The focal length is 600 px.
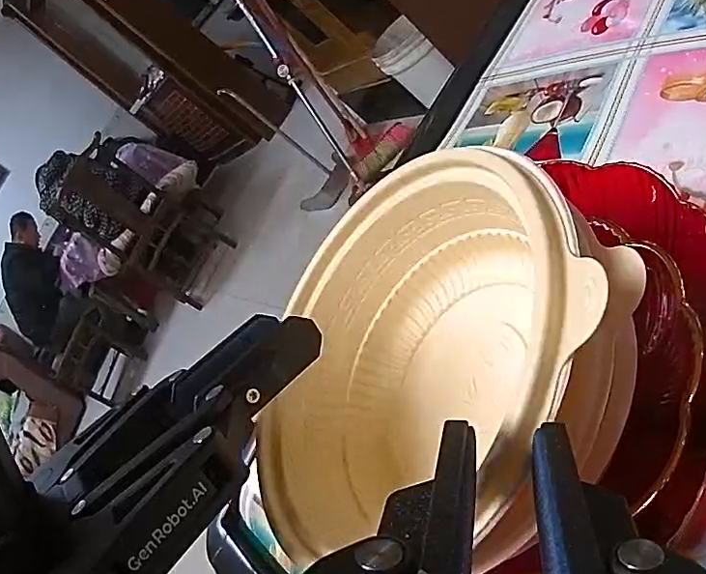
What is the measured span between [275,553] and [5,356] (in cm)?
407.9

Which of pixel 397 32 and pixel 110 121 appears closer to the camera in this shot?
pixel 397 32

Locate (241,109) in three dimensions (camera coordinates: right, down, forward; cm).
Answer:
(-73.5, -109.7, 359.6)

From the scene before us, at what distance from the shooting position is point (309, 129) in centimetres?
320.1

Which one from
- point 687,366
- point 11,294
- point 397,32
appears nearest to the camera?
point 687,366

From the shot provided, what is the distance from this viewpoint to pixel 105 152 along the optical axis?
3258mm

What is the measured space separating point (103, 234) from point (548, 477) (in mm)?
3221

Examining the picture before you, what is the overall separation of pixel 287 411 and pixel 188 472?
0.254 feet

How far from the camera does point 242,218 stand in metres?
3.360

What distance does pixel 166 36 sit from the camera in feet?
11.260

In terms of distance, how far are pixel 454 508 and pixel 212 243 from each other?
3452mm

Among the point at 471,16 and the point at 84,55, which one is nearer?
the point at 471,16

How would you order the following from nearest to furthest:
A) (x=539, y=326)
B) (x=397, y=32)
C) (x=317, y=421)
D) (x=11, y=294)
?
(x=539, y=326)
(x=317, y=421)
(x=397, y=32)
(x=11, y=294)

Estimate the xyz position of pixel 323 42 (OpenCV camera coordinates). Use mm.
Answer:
(-157, -987, 2279)

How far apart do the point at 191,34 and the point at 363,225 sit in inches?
150.19

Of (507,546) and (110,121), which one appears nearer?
(507,546)

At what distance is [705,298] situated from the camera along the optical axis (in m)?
0.169

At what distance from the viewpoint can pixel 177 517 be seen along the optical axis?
0.149 metres

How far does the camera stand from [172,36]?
3.457m

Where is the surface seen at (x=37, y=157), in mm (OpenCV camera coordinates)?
(-2603, -1000, 4224)

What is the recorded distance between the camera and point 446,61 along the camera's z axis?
190.9 centimetres

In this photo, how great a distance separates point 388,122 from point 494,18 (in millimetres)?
2025

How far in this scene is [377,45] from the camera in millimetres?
2111
